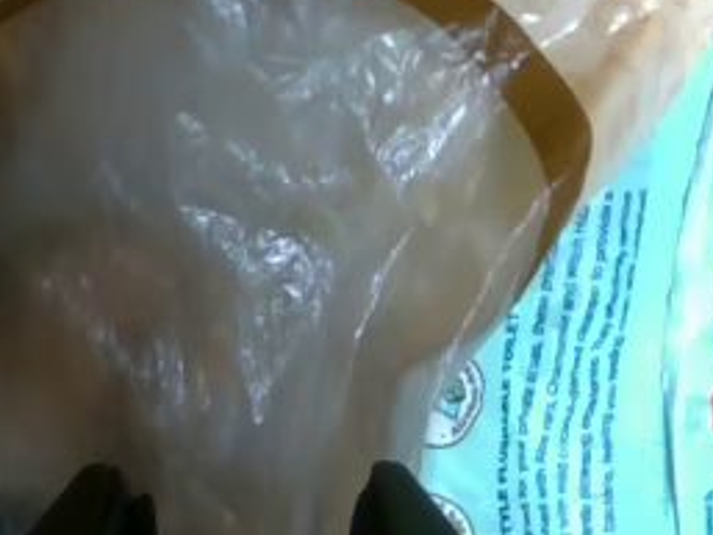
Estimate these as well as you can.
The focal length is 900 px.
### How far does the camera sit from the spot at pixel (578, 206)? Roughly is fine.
12 cm

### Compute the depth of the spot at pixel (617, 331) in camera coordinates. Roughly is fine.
12 cm

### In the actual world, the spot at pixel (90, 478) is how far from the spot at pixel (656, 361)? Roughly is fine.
7 cm

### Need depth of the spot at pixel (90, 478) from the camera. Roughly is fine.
9 cm

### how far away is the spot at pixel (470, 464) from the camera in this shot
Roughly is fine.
12 cm

